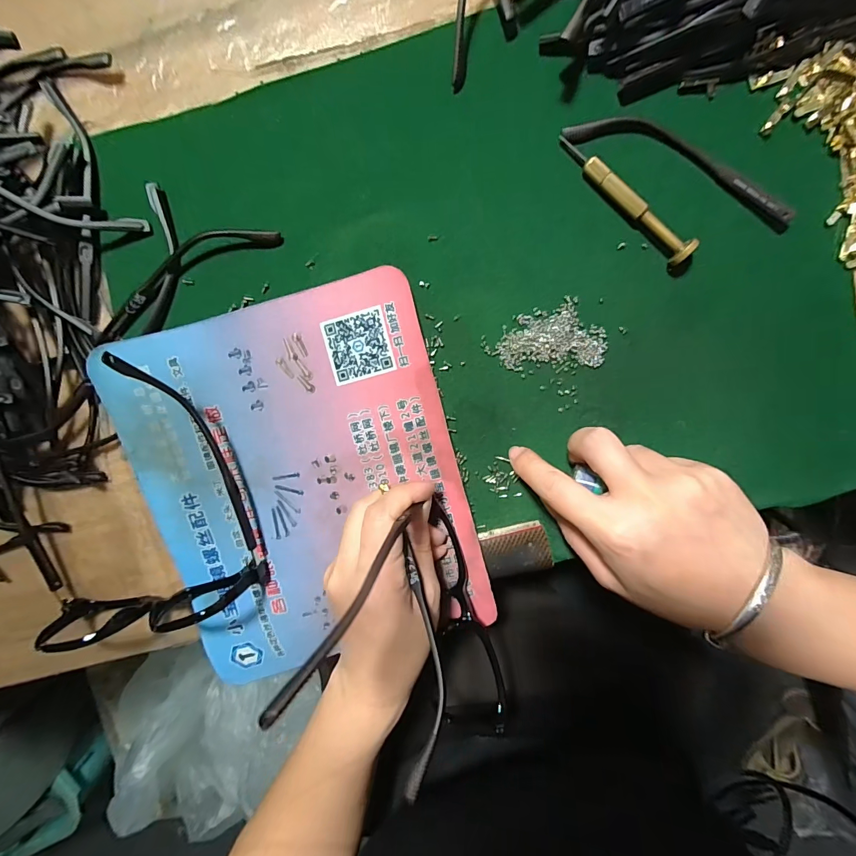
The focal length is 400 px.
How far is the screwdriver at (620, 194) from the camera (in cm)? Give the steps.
Edges: (558, 138), (695, 252)
Real size across the line of sight ≈ 9.7 cm
Size in pixels = √((695 - 558)² + (252 - 138)²) = 178 px
Distance = focal length · real size / size in pixels = 400 · 9.7 / 178 = 21.8 cm
